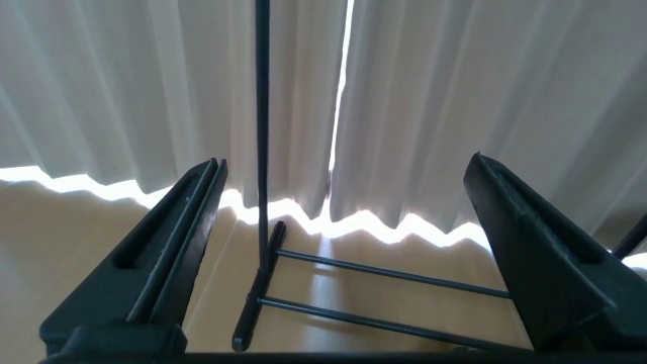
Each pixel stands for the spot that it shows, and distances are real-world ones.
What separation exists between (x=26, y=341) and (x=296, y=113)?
2.880 feet

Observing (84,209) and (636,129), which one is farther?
(84,209)

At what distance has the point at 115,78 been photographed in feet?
3.124

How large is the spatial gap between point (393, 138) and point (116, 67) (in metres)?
0.820

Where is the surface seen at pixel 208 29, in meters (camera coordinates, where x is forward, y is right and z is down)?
(0.839, -0.283, -0.396)

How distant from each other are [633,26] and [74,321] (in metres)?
1.020

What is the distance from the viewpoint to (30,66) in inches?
38.07

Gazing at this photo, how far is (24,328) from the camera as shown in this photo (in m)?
0.804

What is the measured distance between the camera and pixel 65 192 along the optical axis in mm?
1162

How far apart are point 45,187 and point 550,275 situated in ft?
4.876

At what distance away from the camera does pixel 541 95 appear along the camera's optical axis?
808 millimetres

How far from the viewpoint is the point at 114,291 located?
12.5cm

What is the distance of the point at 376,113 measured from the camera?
92.5 centimetres

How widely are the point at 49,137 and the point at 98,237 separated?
1.368 ft

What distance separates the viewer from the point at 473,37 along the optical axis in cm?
76.5

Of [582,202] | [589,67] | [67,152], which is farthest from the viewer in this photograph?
[67,152]

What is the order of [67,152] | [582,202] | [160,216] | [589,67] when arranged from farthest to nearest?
[67,152] → [582,202] → [589,67] → [160,216]

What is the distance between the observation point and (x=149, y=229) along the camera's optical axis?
0.158 meters

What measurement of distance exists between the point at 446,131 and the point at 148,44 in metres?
0.855

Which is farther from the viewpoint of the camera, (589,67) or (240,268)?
(240,268)

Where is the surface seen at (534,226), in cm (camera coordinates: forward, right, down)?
(15.8, 10.5, 2.1)

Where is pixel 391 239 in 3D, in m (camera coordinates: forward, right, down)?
(1.117, 0.247, 0.189)
